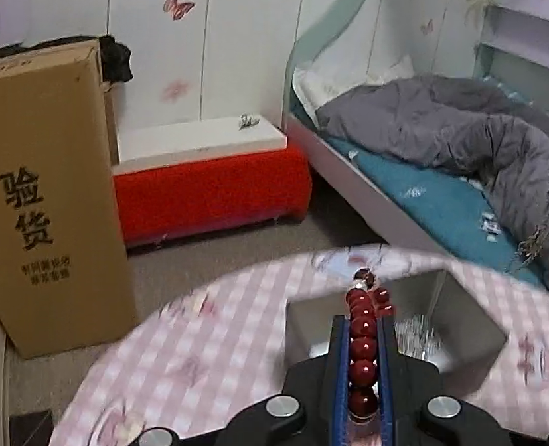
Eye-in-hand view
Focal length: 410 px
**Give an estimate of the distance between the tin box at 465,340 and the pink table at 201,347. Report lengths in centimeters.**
21.8 cm

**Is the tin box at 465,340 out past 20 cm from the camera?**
Yes

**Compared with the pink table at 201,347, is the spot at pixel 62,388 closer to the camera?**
No

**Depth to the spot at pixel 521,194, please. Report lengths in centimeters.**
91.0 cm

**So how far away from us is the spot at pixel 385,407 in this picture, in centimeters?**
7.8 cm

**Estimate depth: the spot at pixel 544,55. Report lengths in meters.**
1.576 m

